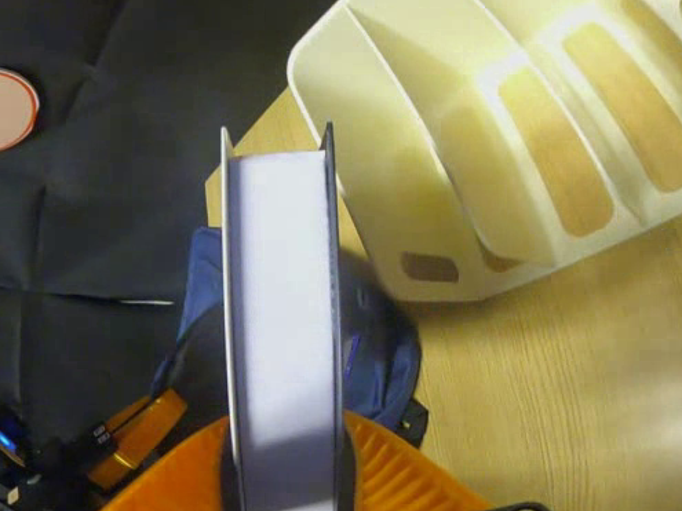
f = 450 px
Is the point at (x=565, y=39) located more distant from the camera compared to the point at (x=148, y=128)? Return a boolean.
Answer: false
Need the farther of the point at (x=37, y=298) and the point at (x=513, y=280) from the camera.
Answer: the point at (x=37, y=298)
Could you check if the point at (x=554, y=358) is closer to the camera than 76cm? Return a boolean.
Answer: true
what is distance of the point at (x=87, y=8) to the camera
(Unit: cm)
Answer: about 35.4cm
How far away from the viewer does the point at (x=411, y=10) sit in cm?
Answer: about 29.2cm
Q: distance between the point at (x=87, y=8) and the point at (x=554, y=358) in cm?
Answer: about 60.6cm
